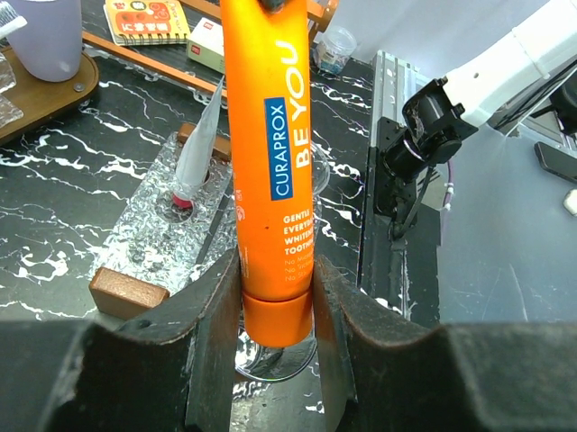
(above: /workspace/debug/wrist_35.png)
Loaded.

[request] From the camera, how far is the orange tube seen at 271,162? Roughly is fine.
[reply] Looks like 113 millimeters.
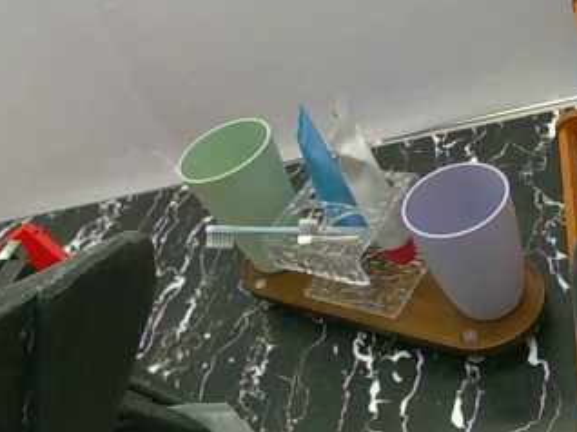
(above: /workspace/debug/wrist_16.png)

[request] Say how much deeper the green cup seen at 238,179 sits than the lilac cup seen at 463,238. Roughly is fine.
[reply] Close to 137 millimeters.
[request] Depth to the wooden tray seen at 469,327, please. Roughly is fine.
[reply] The camera is 537 millimeters from the wooden tray seen at 469,327.
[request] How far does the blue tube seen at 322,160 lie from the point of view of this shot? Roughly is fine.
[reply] It's about 587 millimeters away.
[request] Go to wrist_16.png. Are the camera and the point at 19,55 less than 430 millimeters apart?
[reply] No.
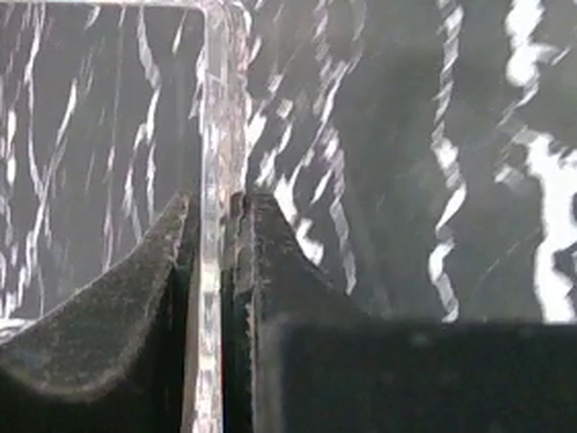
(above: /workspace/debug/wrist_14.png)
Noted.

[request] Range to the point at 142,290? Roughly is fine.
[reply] I'd say 94 millimeters.
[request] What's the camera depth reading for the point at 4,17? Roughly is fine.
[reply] I'd say 382 millimeters.
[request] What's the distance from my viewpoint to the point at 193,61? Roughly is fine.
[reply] The depth is 321 millimeters.
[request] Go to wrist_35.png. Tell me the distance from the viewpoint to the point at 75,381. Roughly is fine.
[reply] That's 37 millimeters.
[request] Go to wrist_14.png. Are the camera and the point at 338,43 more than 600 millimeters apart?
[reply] No.
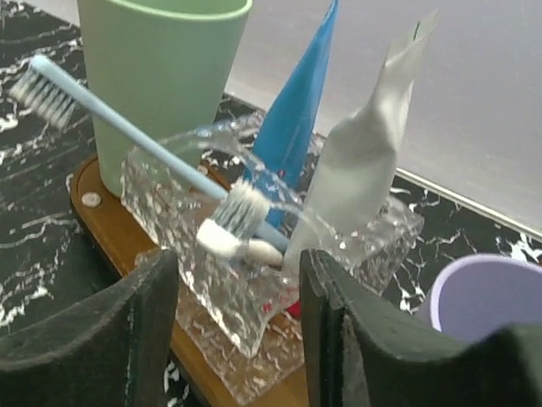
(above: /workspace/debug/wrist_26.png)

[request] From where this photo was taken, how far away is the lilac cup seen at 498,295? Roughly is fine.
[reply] Looks like 172 millimeters.
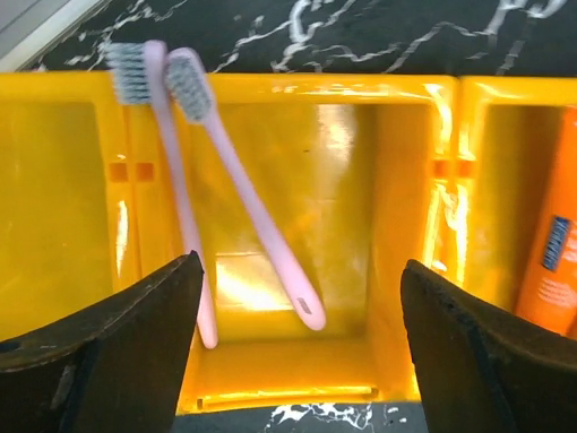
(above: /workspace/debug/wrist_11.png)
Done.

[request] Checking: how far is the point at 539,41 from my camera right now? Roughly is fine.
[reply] Somewhere near 233 millimeters.
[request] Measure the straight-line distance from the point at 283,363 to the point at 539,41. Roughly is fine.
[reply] roughly 227 millimeters
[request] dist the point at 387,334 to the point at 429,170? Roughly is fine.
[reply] It's about 101 millimeters.
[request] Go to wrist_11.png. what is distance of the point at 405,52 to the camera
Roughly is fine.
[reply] It's roughly 230 millimeters from the lens.
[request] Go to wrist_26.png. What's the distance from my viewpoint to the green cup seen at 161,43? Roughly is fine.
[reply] Roughly 210 millimeters.
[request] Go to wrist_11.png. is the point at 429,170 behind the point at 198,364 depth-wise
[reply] No.
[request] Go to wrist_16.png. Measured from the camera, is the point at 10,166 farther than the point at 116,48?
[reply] Yes.
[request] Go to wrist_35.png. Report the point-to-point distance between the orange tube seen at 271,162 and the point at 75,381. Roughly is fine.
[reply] About 86 millimeters, straight-line.
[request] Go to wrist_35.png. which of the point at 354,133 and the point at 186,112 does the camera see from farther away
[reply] the point at 354,133
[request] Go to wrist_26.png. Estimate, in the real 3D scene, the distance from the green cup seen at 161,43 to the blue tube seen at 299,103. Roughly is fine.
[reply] Roughly 68 millimeters in a straight line.
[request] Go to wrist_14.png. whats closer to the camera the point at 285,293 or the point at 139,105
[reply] The point at 285,293, I think.
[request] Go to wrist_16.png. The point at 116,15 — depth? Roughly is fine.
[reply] Close to 839 millimeters.
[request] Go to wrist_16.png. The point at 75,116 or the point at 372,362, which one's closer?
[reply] The point at 372,362 is nearer.
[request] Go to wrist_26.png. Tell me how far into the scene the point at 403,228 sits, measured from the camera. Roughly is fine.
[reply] Looks like 205 millimeters.
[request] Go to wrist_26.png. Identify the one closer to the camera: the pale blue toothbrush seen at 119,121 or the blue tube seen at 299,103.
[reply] The pale blue toothbrush.
